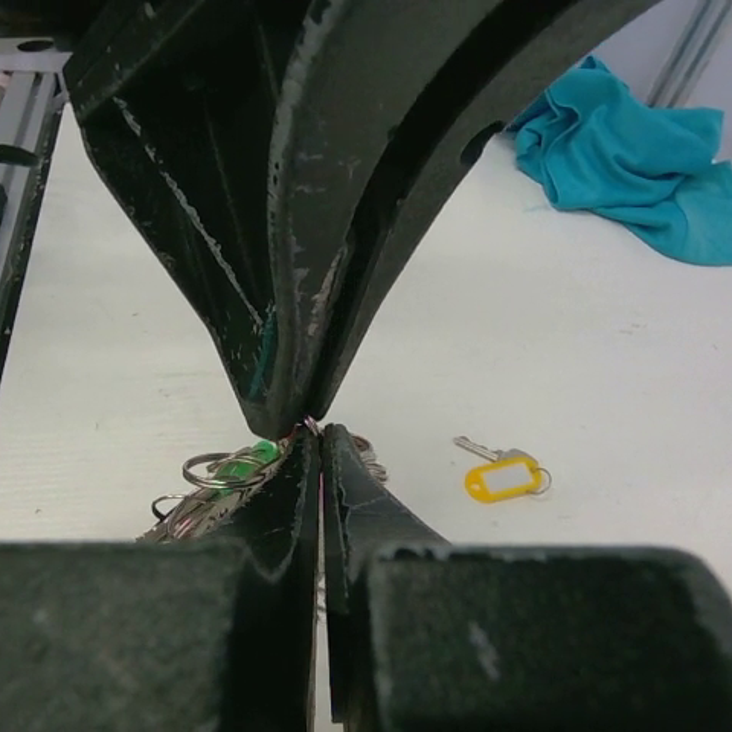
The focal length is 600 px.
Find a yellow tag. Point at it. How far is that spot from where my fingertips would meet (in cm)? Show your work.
Where the fingertips would meet: pixel (323, 435), depth ≈ 14.9 cm
Yellow tag: pixel (516, 476), depth ≈ 35.6 cm
Ahead = object depth − fingertip depth = 35.6 − 14.9 = 20.7 cm
Right of the fingertips ≈ 11.3 cm
Down from the fingertips ≈ 4.8 cm
Total distance = √(ahead² + right² + down²) = √(20.7² + 11.3² + 4.8²) = 24.1 cm
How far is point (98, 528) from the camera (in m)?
0.31
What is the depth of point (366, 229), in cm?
10.2
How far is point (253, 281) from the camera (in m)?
0.11
